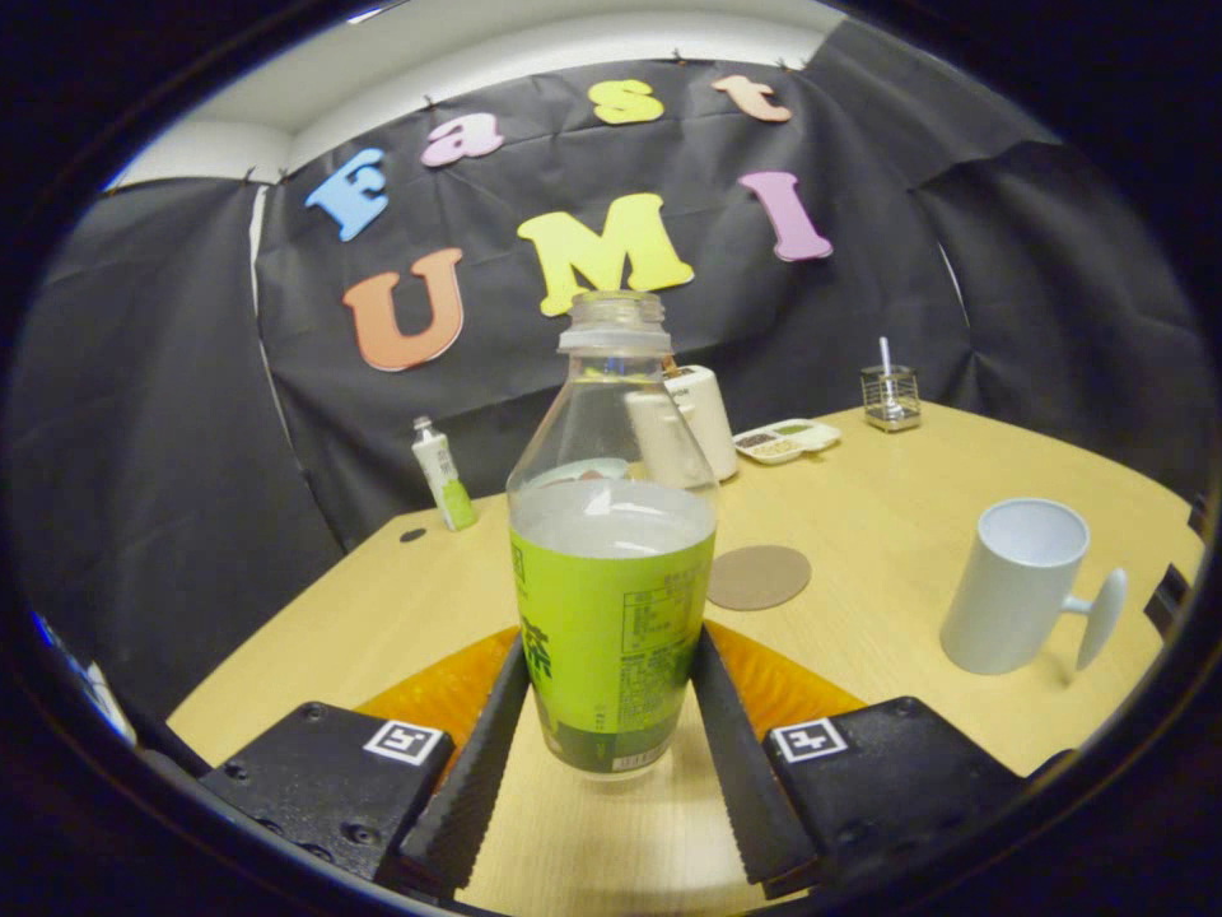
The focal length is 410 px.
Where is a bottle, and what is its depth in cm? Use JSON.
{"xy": [610, 559], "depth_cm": 9.4}
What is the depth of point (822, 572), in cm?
29.7
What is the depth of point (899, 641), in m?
0.193
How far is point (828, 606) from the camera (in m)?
0.255
